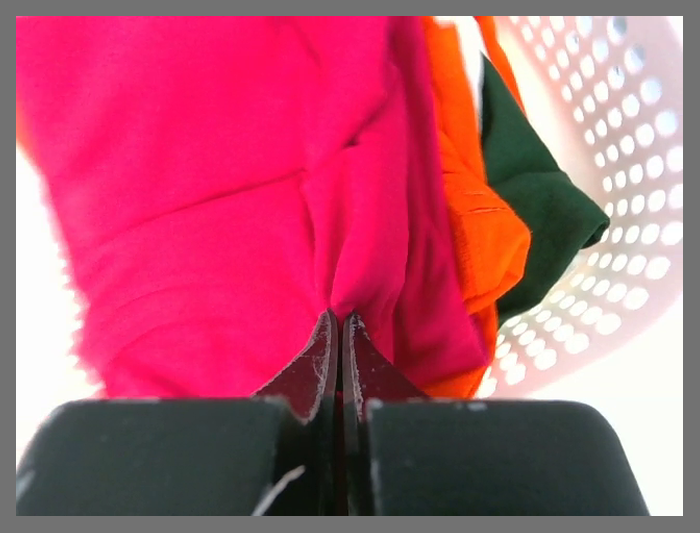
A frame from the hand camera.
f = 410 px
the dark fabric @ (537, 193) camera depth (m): 0.176
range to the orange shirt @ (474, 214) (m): 0.145
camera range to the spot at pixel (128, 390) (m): 0.208
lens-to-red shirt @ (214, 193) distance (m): 0.179
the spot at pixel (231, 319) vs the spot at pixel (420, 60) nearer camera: spot at pixel (420, 60)
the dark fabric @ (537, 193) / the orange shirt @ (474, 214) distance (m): 0.051
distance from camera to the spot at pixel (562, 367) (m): 0.203
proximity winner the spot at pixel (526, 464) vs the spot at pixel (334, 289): spot at pixel (526, 464)
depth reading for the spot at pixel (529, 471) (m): 0.031
